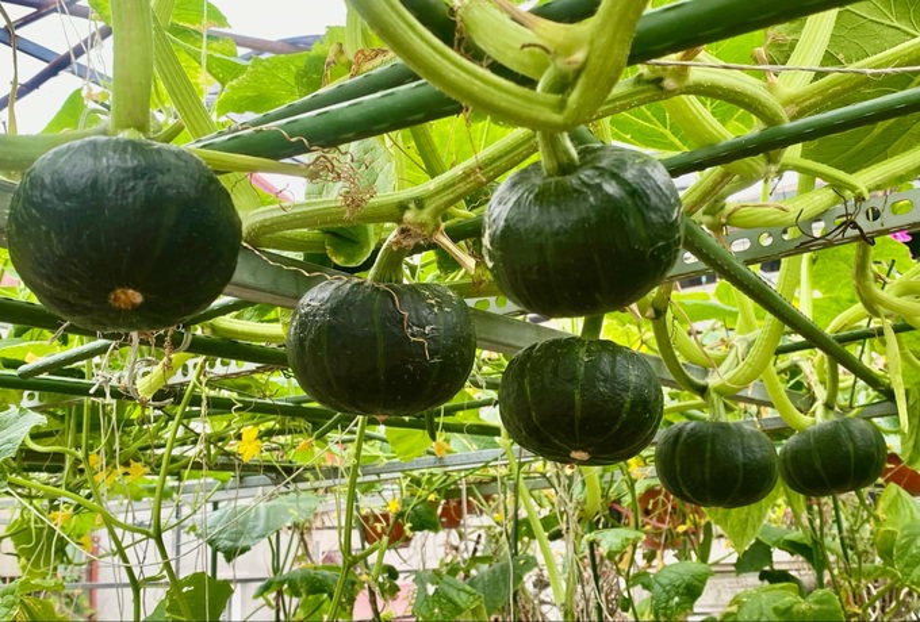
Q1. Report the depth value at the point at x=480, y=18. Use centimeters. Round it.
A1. About 100 centimeters

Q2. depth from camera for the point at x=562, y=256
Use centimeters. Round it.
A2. About 106 centimeters

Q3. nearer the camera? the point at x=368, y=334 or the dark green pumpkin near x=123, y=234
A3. The dark green pumpkin near x=123, y=234

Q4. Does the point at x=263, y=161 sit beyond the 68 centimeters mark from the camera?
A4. Yes

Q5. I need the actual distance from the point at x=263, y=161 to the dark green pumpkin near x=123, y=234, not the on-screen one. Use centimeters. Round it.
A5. About 12 centimeters

